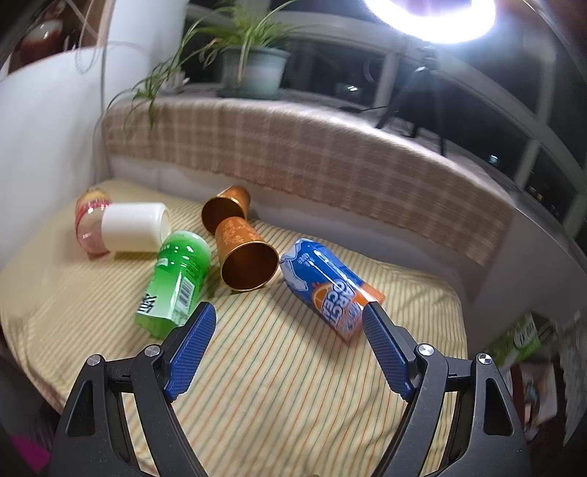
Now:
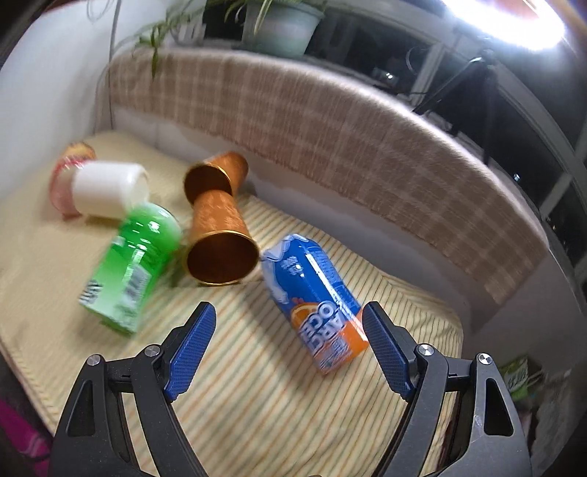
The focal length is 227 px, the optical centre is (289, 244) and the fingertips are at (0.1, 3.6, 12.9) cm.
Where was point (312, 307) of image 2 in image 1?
[328, 286]
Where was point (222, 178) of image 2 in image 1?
[235, 205]
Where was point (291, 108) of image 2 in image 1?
[280, 142]
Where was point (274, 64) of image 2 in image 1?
[260, 107]
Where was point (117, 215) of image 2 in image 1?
[146, 248]
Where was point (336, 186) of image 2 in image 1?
[325, 199]
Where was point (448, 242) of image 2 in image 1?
[425, 225]
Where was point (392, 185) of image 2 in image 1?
[369, 189]
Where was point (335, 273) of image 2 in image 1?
[339, 261]
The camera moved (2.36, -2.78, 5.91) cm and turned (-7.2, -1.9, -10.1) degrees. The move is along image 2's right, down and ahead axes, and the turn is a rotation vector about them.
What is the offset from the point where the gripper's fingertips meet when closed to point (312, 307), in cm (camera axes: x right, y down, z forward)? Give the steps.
In image 1: (328, 286)
Lens distortion: small
With the camera's turn undone = (328, 286) rotated by (7.2, 1.9, 10.1) degrees = (330, 264)
Parallax in y = 264 - 307 = -43 px
Pixels from centre = 264 - 244 = 20 px
Depth = (focal length · move down - pixels from centre · move ahead) / parallax = (227 · (-2.78) - 20 · 5.91) / (-43) = (-631.06 - 118.2) / (-43) = -749.26 / (-43) = 17.4 cm
Right of the camera ≈ 1.8 cm
Down from the camera ≈ 5.0 cm
Offset = (right, down, depth) - fingertips = (1.8, 5.0, 17.4) - (0.1, 3.6, 12.9) = (1.7, 1.4, 4.5) cm
Between the fingers? no
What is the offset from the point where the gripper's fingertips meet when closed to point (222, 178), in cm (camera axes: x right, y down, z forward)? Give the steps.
In image 1: (235, 205)
Lens distortion: small
With the camera's turn undone = (235, 205) rotated by (7.2, 1.9, 10.1) degrees = (252, 167)
Parallax in x = 252 - 222 = 30 px
Pixels from centre = 252 - 289 = -37 px
Depth = (focal length · move right - pixels from centre · move ahead) / parallax = (227 · 2.36 - (-37) · 5.91) / 30 = (535.72 - (-218.67)) / 30 = 754.39 / 30 = 25.1 cm
Right of the camera ≈ -7.9 cm
Down from the camera ≈ -7.8 cm
Offset = (right, down, depth) - fingertips = (-7.9, -7.8, 25.1) - (0.1, 3.6, 12.9) = (-8.0, -11.4, 12.2) cm
Between the fingers? no
